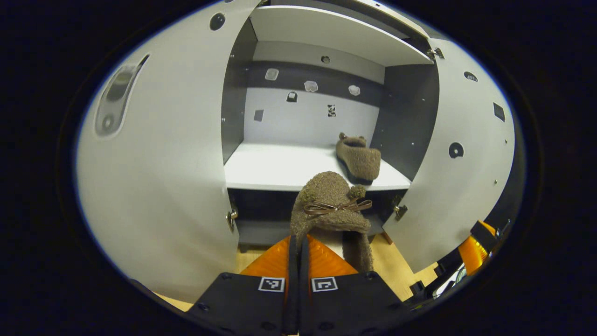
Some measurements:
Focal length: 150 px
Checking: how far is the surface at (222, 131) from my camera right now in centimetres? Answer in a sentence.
As far as I can tell, the surface at (222, 131) is 28.4 centimetres from the camera.
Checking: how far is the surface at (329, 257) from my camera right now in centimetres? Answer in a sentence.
As far as I can tell, the surface at (329, 257) is 9.5 centimetres from the camera.
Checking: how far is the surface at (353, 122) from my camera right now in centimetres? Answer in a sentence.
As far as I can tell, the surface at (353, 122) is 52.3 centimetres from the camera.
